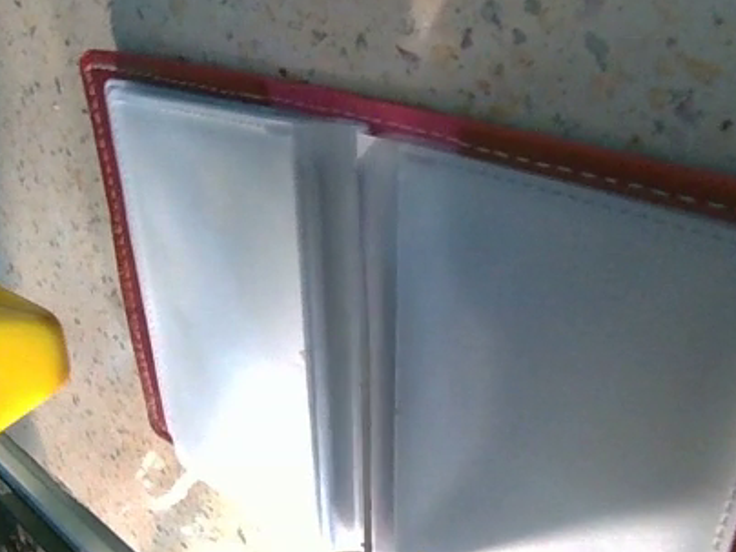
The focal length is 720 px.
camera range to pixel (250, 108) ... 12.3 centimetres
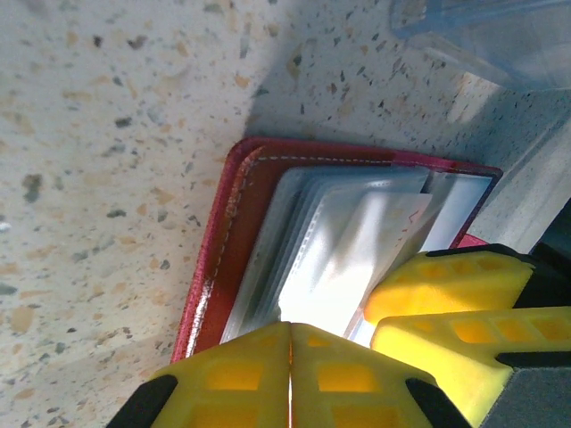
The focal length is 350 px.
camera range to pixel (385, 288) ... 13.5 centimetres
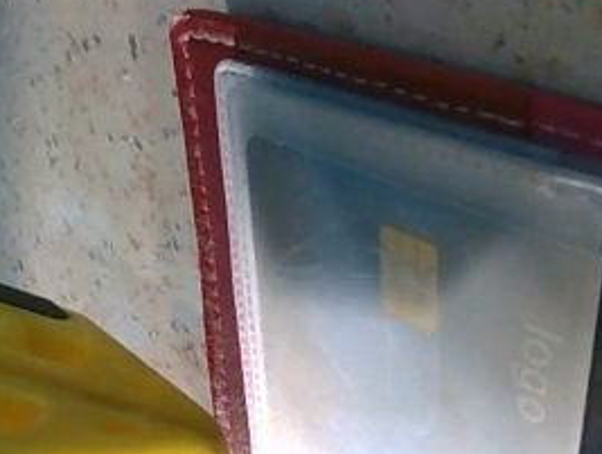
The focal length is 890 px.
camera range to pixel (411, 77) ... 9.8 centimetres
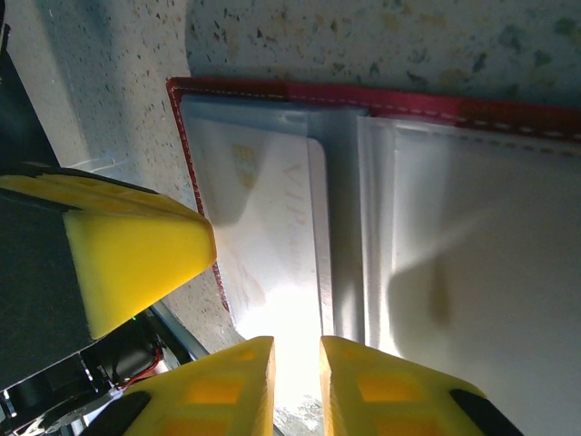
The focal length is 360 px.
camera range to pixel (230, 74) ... 10.2 centimetres
